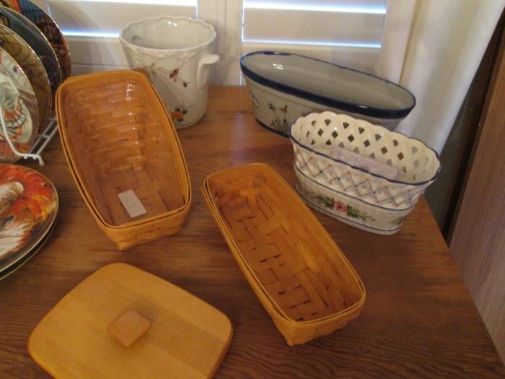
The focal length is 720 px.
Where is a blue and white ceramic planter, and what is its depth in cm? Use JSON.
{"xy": [318, 92], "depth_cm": 138.8}
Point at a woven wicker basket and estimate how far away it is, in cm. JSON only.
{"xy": [283, 252], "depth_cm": 116.4}
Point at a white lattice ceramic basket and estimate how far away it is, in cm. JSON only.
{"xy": [355, 181], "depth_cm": 113.2}
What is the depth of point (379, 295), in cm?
109.5
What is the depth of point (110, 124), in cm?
129.8
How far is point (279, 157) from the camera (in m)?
1.34
